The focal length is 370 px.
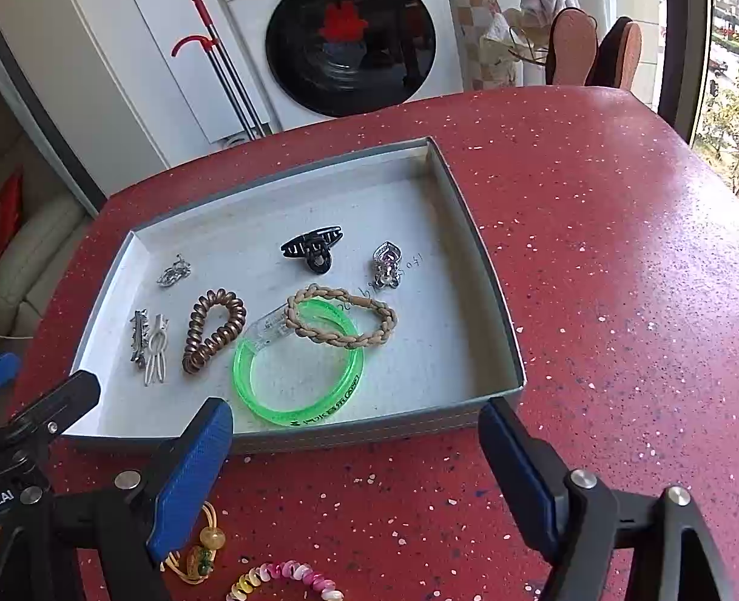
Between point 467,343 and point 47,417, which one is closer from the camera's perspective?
point 47,417

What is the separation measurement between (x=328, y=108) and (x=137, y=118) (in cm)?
58.6

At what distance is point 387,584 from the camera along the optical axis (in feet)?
0.43

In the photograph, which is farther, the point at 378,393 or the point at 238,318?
the point at 238,318

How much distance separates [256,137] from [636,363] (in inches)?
40.88

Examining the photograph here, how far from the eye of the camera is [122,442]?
0.17 metres

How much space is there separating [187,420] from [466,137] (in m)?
0.33

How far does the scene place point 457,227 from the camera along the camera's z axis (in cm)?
23.2

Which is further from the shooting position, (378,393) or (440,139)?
(440,139)

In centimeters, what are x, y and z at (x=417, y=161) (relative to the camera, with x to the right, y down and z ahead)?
(3.9, -11.1, 28.3)

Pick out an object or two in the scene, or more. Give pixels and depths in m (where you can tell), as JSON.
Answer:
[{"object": "spiral hair tie", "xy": [214, 329]}, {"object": "green bangle", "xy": [297, 371]}, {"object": "red speckled table", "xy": [637, 316], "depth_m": 0.180}, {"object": "grey tray", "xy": [480, 256], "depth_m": 0.195}]

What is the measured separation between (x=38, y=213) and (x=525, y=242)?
127.4 cm

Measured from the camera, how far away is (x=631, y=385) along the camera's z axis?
15.9 centimetres

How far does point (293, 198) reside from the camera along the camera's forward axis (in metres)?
0.30

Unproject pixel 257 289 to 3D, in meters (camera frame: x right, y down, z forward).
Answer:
(-0.079, -0.008, 0.255)

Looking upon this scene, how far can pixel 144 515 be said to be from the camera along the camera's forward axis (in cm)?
5.9

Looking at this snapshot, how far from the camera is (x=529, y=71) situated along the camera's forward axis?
0.73 metres

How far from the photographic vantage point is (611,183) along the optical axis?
247mm
